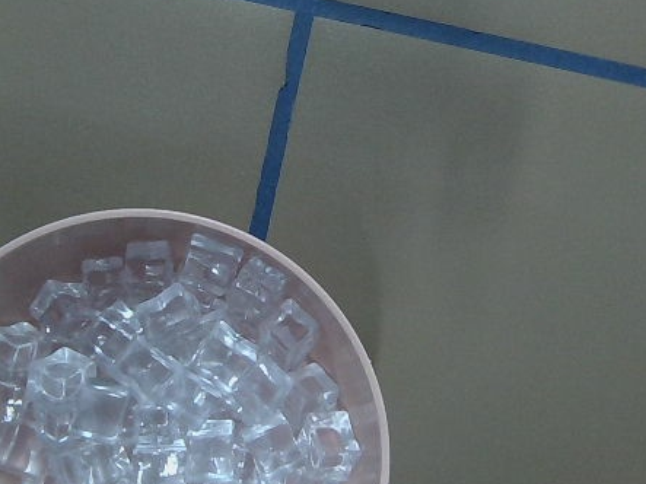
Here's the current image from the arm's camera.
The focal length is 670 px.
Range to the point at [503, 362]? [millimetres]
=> roughly 373 millimetres
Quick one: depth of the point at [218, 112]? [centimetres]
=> roughly 35.9 centimetres
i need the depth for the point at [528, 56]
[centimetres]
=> roughly 37.1 centimetres
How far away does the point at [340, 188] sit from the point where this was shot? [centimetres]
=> roughly 36.5 centimetres
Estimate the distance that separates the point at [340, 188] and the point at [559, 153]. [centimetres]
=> roughly 11.9 centimetres
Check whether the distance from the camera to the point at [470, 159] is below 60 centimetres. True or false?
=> true
